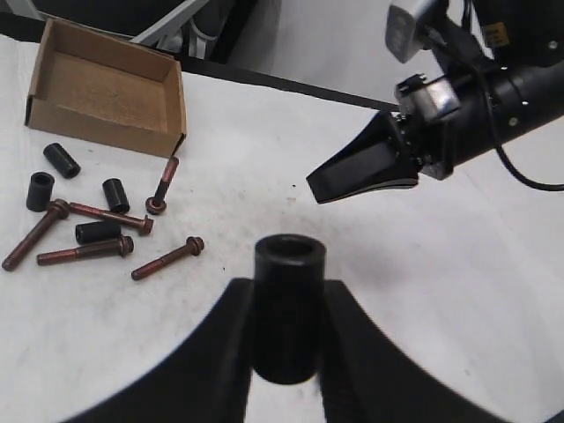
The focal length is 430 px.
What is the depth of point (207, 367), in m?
0.074
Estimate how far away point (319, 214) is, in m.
0.570
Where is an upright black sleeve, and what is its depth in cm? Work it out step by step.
Location: (289, 330)
Edge pixels: (285, 384), (290, 235)
Apparent size = √((290 − 285)² + (384 − 235)²) = 149 px
Physical size ≈ 3.7 cm
Distance = focal length × physical size / apparent size = 430 × 3.7 / 149 = 10.7 cm
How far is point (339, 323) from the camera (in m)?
0.090
